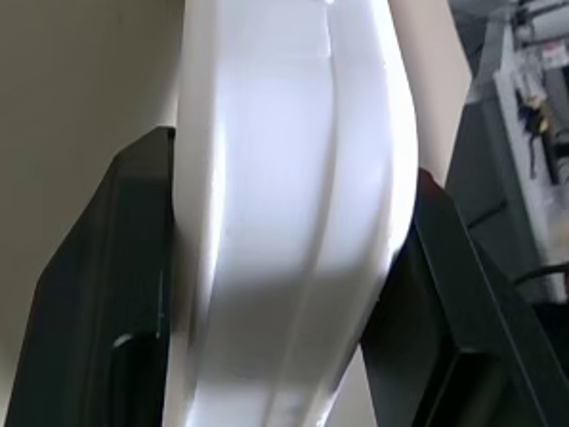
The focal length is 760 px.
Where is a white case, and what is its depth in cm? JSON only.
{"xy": [295, 164], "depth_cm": 8.9}
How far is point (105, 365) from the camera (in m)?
0.08
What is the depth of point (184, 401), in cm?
10.9
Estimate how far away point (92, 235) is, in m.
0.10
